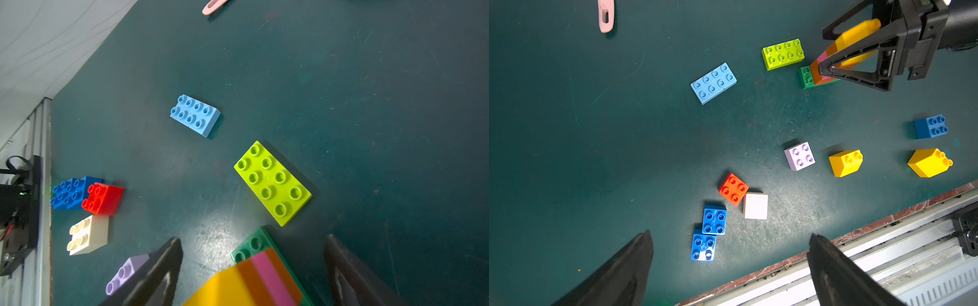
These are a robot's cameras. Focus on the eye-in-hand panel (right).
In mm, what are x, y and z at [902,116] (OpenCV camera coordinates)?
(293, -51, 291)

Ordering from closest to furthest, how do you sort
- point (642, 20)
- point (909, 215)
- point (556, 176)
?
1. point (556, 176)
2. point (642, 20)
3. point (909, 215)

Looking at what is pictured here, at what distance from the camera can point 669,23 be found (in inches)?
10.29

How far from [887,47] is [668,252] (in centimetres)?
33.8

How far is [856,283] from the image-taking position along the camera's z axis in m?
0.061

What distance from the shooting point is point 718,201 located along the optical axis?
0.824 ft

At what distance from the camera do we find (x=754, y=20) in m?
0.275

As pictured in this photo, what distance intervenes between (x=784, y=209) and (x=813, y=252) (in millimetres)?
176

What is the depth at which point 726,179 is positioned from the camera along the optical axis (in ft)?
0.791

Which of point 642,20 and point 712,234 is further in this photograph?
point 642,20

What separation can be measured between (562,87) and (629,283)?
11.23 inches

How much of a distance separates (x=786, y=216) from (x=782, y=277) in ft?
0.272

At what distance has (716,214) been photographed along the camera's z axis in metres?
0.232

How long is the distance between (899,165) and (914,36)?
0.702 feet

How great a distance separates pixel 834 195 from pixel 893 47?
0.192 metres

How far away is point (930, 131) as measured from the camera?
275 mm

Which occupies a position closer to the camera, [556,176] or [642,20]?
[556,176]

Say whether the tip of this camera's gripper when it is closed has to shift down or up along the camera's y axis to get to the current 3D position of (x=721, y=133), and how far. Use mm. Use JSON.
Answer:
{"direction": "up", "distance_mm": 71}

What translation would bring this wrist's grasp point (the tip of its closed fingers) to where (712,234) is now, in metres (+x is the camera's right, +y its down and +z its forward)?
(-0.025, 0.058, 0.138)

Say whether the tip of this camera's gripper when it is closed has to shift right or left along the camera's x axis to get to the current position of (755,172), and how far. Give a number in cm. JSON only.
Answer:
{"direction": "right", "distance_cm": 3.8}

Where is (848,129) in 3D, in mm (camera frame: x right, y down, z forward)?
(192, -29, 279)

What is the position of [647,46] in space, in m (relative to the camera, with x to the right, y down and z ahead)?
(-0.125, -0.144, 0.256)

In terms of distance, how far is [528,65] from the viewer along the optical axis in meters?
0.237

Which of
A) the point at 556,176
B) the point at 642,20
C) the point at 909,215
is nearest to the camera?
the point at 556,176

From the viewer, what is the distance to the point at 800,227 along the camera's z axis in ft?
0.855

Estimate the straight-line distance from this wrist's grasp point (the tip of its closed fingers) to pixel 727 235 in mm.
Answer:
169
